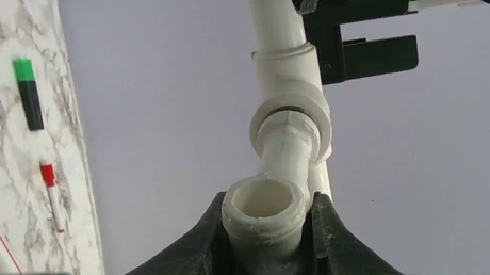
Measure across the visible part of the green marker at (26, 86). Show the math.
True span ≈ 10.5 cm
Edge pixels: (20, 57), (37, 129)
Span in the image = √((37 - 20)² + (129 - 57)²) = 74 px
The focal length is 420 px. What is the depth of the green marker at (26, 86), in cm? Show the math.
Distance = focal length × true span / span in the image = 420 × 10.5 / 74 = 59.6 cm
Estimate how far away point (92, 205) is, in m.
0.74
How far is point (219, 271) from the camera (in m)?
0.09
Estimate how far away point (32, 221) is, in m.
0.57
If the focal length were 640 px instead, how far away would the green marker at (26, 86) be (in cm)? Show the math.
Distance = focal length × true span / span in the image = 640 × 10.5 / 74 = 90.8 cm
